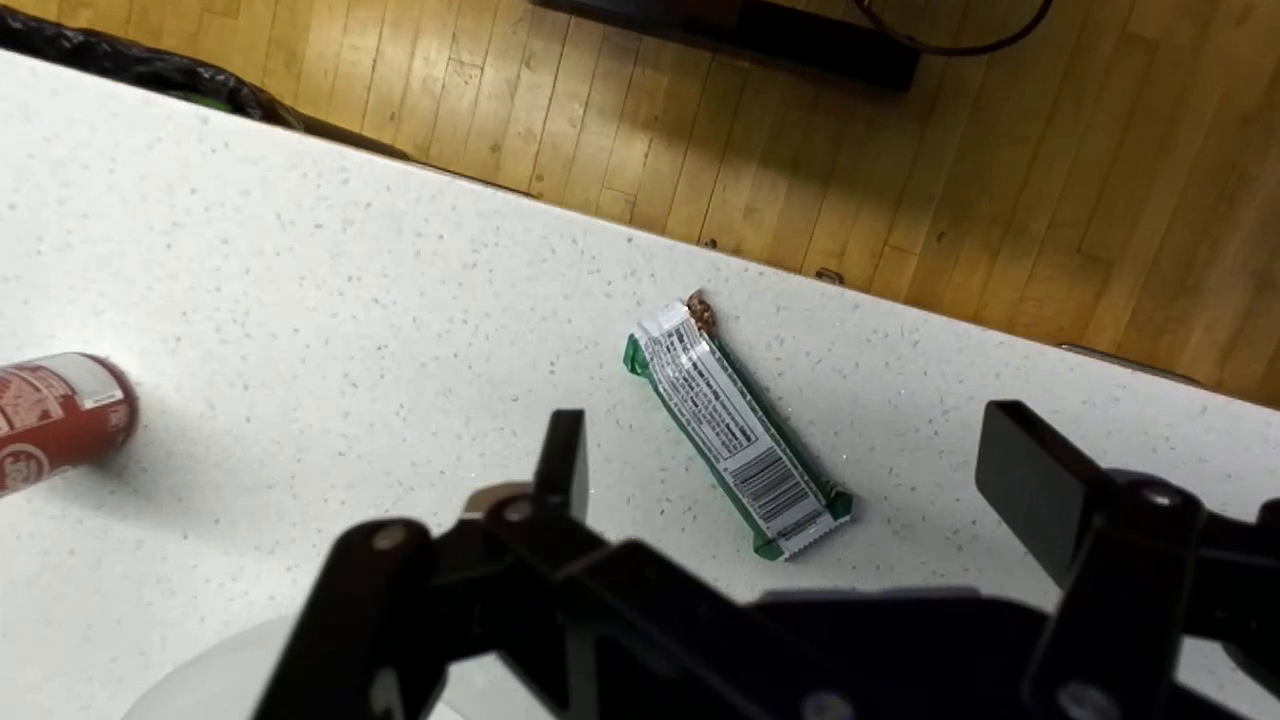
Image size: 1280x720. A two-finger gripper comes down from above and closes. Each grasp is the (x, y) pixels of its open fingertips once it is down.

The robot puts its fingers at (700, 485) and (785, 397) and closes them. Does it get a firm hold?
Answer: Yes

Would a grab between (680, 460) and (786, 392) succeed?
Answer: Yes

